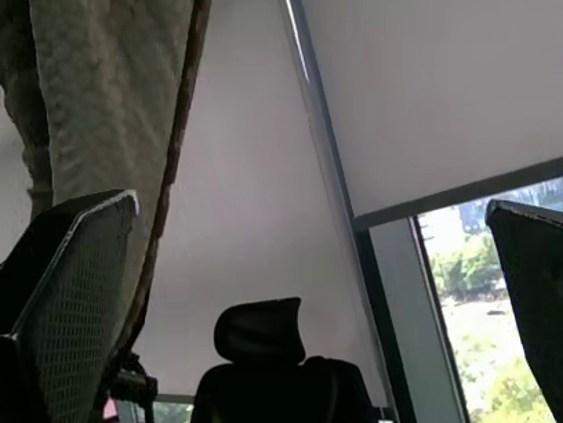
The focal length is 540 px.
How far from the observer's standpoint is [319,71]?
1.11 metres

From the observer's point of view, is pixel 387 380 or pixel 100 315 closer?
pixel 100 315

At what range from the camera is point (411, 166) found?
1.03 metres

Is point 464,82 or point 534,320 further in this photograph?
point 464,82

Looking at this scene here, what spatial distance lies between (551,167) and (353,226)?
0.39m

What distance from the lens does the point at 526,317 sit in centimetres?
9.3

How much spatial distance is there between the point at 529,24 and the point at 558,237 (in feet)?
3.02

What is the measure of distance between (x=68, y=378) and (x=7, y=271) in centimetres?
1.7

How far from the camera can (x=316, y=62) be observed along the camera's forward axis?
1113mm

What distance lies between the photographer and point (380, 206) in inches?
42.18

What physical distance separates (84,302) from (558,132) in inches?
36.75

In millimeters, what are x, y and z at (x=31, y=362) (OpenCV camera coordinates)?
(-30, 18, 65)

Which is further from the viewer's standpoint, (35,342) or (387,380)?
(387,380)

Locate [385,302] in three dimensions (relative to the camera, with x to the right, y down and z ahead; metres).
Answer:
(0.211, 0.183, 1.115)

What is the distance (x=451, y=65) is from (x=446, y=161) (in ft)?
0.56

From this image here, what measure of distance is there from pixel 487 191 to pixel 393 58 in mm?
302

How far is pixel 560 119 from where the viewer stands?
86.5 centimetres

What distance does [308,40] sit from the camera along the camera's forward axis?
1118mm

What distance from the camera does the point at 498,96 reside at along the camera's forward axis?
0.91 m

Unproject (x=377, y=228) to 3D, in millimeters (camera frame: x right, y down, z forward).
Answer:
(197, 34, 1130)

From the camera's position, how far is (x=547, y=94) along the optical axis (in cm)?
87.0
